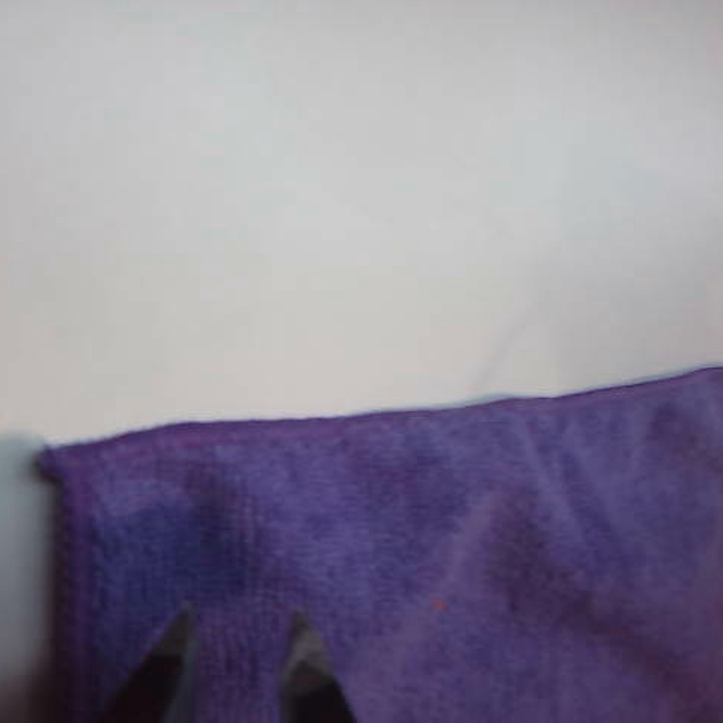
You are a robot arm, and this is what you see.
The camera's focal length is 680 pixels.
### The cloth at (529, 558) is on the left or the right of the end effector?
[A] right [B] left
[A]

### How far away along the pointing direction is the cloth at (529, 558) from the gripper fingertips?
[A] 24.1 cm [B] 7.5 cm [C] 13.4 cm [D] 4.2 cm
[B]

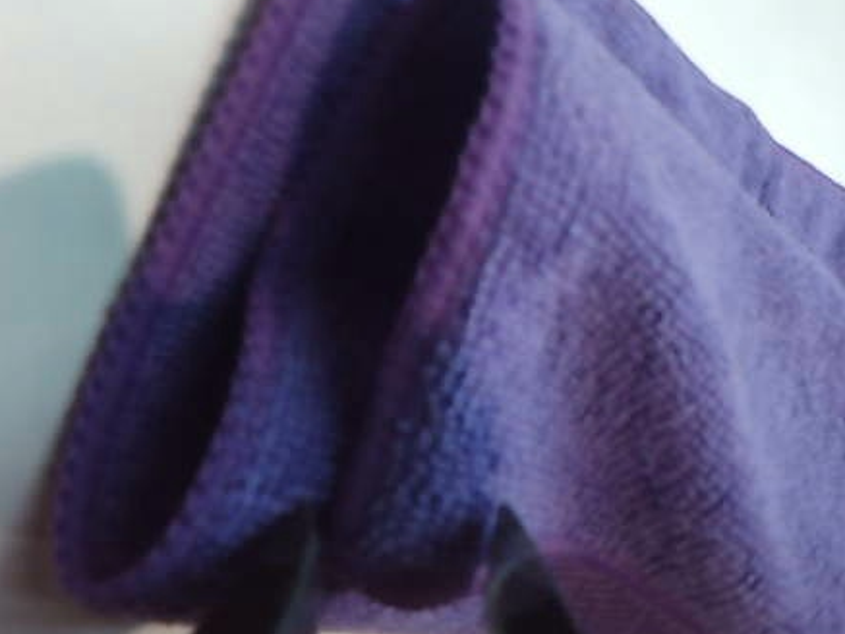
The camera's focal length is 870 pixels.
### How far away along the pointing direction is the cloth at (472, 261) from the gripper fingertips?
2.0 cm

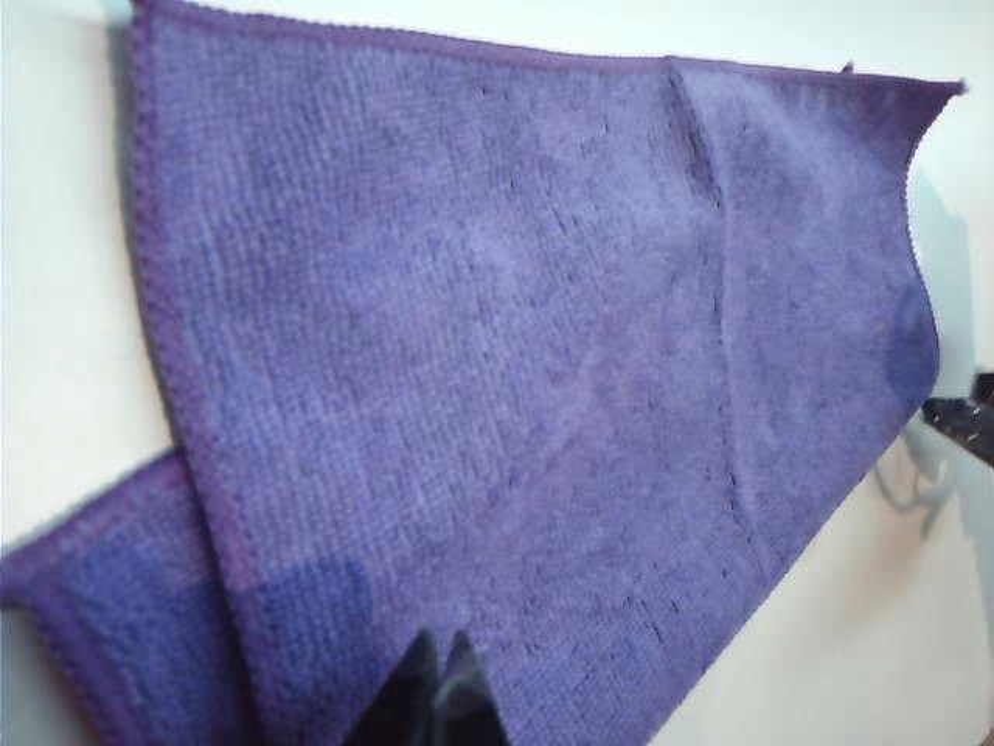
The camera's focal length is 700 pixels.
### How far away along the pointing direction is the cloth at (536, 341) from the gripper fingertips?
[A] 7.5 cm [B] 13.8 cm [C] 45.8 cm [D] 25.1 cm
[A]

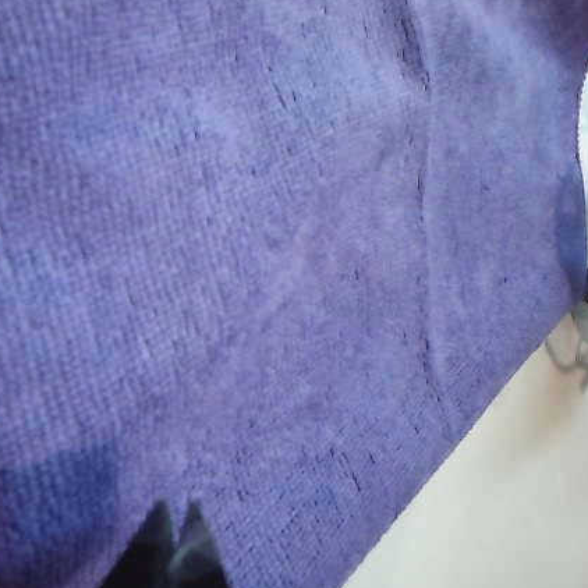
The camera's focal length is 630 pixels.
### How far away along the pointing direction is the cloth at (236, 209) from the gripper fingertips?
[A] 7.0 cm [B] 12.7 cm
[A]

